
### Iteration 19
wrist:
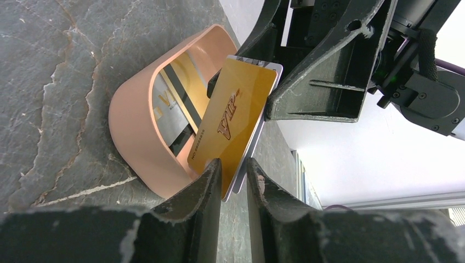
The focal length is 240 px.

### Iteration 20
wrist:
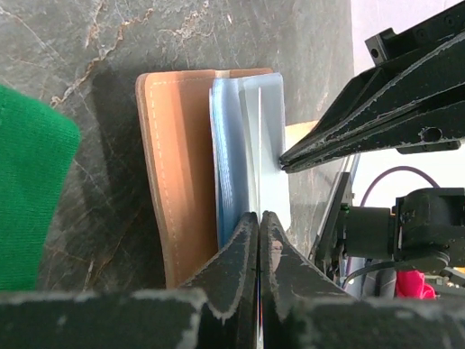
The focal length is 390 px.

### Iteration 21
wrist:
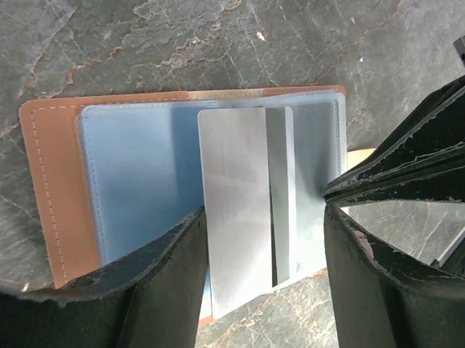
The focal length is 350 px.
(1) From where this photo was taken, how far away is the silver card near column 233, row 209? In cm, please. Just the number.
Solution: 15.3
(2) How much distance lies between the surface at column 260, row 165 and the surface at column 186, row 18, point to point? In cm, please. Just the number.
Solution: 7.0
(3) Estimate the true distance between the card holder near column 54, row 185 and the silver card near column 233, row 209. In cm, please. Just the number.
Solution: 6.8
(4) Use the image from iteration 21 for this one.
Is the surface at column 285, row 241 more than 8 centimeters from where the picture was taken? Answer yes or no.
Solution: Yes.
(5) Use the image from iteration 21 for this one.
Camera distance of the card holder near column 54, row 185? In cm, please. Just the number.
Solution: 13.1
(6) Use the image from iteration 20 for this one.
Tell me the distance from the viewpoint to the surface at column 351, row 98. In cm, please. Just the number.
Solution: 23.0
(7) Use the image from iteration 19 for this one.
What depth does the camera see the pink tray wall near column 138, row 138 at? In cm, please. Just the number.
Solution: 13.6
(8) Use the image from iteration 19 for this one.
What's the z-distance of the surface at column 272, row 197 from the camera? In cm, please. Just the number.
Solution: 8.4
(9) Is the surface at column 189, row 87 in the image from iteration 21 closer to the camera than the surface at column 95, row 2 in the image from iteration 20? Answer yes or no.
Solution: No.
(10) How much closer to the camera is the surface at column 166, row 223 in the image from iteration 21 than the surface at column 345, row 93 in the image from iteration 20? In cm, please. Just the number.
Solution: 8.3
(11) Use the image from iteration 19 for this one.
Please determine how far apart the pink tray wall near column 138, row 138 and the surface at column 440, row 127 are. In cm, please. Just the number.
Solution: 29.6
